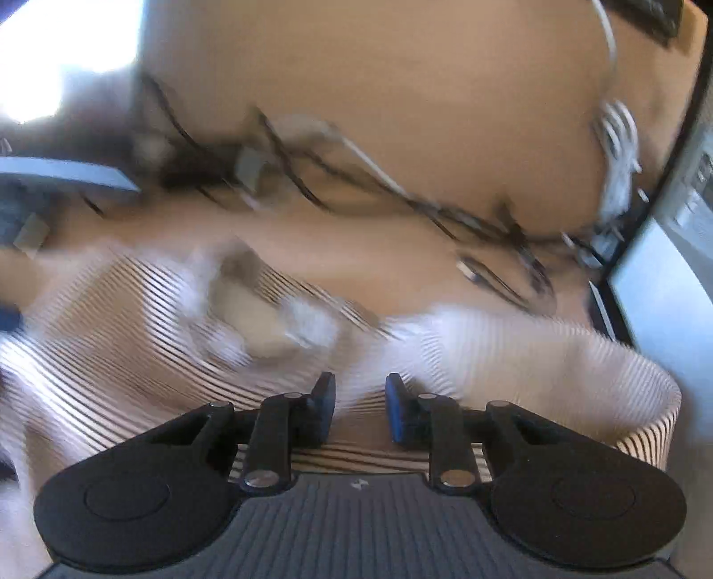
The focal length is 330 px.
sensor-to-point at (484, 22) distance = 21.3 cm
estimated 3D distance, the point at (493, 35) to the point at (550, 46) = 5.5 cm
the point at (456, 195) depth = 34.5 cm
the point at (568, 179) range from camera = 29.4 cm
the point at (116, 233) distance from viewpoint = 28.6 cm
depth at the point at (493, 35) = 22.0 cm
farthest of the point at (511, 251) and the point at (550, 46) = the point at (511, 251)
